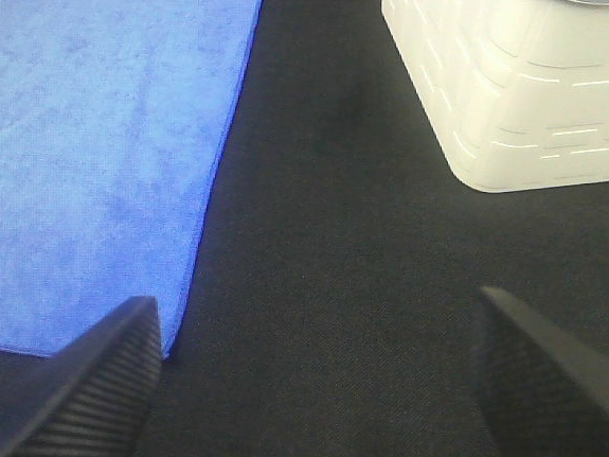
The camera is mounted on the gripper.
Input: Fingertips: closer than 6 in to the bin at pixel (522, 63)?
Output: No
